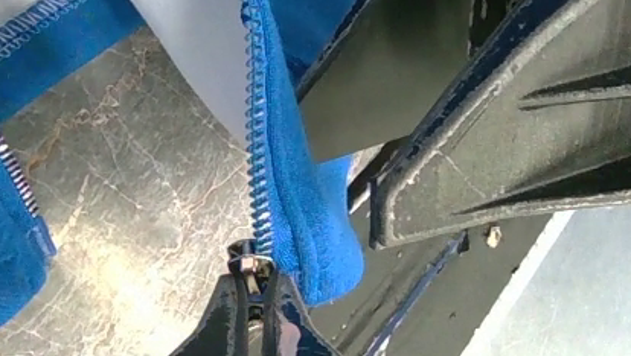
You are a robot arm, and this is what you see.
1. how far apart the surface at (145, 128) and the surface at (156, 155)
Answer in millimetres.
approx 10 mm
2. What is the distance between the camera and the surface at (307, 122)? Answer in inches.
Maybe 6.2 in.
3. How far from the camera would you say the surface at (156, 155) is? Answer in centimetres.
Depth: 21.6 cm.
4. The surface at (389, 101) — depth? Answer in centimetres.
About 16.7 cm.
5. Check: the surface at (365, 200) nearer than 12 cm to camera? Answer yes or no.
no
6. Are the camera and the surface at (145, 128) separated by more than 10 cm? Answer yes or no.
yes
